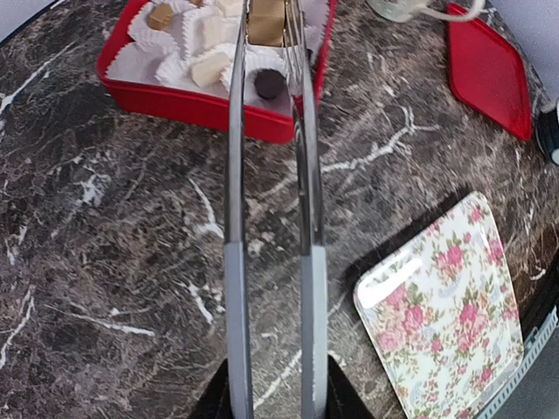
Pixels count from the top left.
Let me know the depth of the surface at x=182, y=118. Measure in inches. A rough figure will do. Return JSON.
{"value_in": 10}
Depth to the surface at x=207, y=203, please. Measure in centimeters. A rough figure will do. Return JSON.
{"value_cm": 26}
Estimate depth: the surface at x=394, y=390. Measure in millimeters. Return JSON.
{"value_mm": 280}
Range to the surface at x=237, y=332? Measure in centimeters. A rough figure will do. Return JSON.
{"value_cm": 6}
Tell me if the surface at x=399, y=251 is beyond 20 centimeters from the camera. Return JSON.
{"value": true}
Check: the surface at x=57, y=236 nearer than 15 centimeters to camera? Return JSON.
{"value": false}
